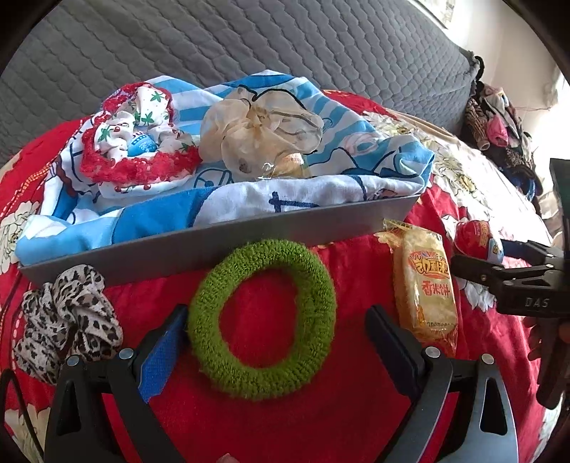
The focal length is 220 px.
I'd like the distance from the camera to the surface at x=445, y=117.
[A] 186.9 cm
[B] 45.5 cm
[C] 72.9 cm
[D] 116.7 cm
[C]
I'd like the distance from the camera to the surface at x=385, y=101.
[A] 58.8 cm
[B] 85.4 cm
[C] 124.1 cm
[A]
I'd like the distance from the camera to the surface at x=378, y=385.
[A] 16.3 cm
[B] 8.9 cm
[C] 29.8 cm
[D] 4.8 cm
[B]
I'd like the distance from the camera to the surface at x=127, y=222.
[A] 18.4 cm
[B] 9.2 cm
[B]
